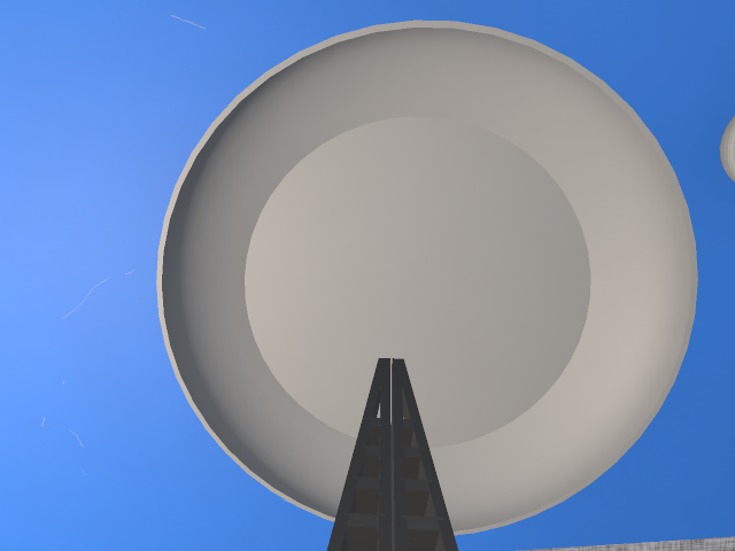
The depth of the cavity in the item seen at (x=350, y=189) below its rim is 2.5cm.
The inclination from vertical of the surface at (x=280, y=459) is 43°.
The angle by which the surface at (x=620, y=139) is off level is 54°.
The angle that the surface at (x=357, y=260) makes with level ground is 0°.
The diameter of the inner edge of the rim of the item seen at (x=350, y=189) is 20.4cm.
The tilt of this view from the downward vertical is 14°.
